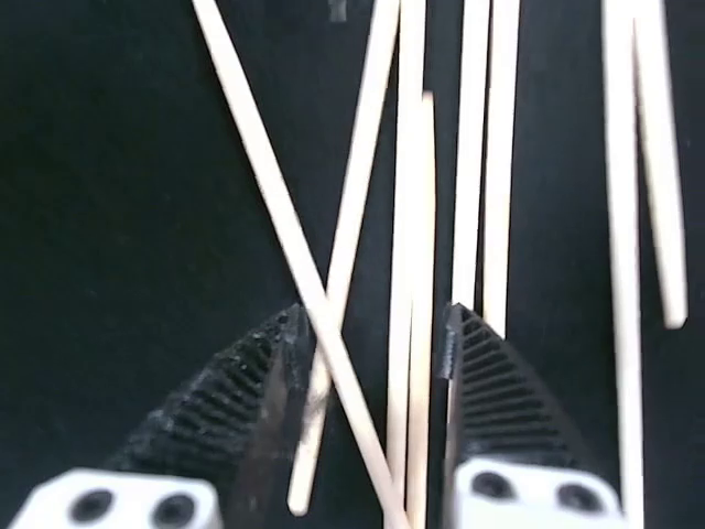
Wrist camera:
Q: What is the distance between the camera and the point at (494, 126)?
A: 13.6cm.
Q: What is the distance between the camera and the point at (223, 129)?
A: 13.0cm.
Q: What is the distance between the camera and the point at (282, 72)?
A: 12.9cm.
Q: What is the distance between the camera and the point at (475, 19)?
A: 13.1cm.
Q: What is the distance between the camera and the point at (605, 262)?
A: 14.5cm.
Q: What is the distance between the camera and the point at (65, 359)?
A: 14.2cm.
